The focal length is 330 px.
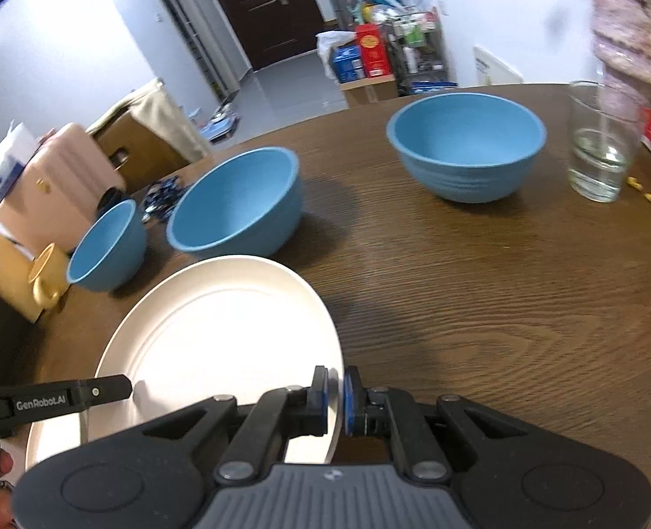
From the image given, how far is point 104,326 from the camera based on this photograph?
38.3 cm

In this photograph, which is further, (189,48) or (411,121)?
(189,48)

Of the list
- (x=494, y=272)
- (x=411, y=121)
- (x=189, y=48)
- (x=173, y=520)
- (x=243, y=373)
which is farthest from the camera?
(x=189, y=48)

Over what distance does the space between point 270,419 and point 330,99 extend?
2.811 m

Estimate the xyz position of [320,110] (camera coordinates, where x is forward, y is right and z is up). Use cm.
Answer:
(239.1, -4.7, 121.5)

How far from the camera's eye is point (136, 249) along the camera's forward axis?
0.394 meters

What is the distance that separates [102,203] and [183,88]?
272.4cm

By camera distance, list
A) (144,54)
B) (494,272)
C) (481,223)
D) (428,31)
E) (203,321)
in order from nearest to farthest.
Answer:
1. (203,321)
2. (494,272)
3. (481,223)
4. (428,31)
5. (144,54)

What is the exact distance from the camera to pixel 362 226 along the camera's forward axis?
12.87 inches

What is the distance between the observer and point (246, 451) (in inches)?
2.30

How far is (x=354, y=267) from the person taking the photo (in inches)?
11.72

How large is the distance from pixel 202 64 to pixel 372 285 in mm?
3947

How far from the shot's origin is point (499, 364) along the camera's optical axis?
20.0cm

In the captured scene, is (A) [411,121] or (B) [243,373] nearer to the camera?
(B) [243,373]

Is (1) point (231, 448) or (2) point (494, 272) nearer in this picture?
(1) point (231, 448)

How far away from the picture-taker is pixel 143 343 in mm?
208

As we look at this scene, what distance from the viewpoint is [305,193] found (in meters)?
0.396

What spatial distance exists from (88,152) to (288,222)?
0.527 m

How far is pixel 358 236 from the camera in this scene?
320 mm

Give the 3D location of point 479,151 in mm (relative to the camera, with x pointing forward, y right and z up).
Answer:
(324, 170, 131)

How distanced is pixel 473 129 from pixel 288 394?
0.346 m

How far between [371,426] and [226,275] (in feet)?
0.487

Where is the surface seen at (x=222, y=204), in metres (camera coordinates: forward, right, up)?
(0.377, -0.123, 0.074)
